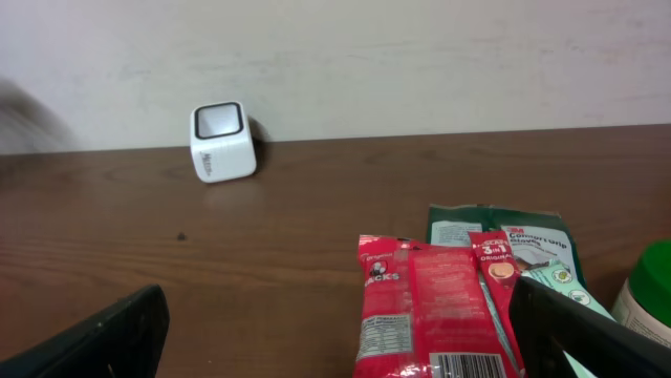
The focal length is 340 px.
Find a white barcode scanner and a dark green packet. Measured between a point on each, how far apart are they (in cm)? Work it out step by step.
White barcode scanner: pixel (222, 146), depth ≈ 47.9 cm
Dark green packet: pixel (539, 235), depth ≈ 33.3 cm
Difference in the image plane ≈ 37.4 cm
Depth difference = 47.9 − 33.3 = 14.6 cm
Total distance = √(difference in the image plane² + depth difference²) = √(37.4² + 14.6²) = 40.1 cm
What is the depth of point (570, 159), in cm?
48.6
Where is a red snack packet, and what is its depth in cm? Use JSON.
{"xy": [493, 250], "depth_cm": 27.9}
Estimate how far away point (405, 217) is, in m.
0.403
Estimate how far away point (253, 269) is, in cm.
35.0
